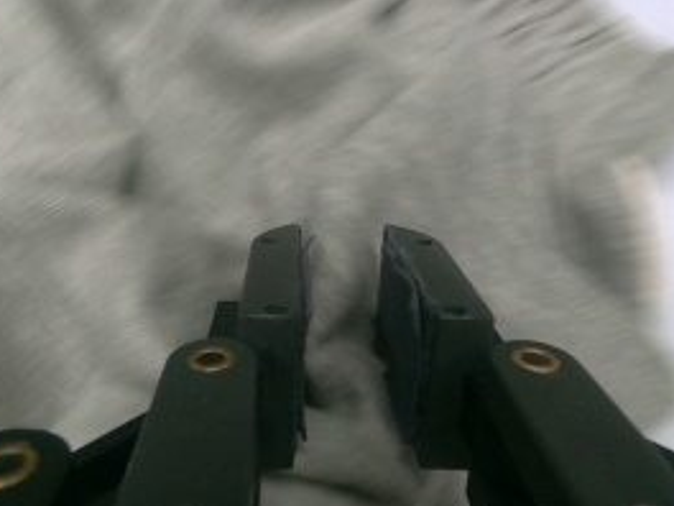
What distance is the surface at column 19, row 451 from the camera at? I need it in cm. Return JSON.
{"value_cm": 5.8}

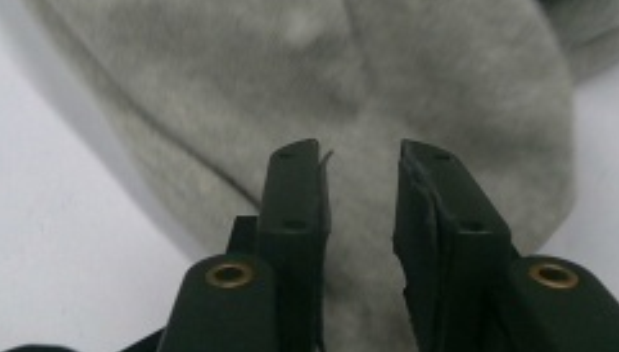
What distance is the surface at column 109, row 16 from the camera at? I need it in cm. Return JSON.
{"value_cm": 15.2}

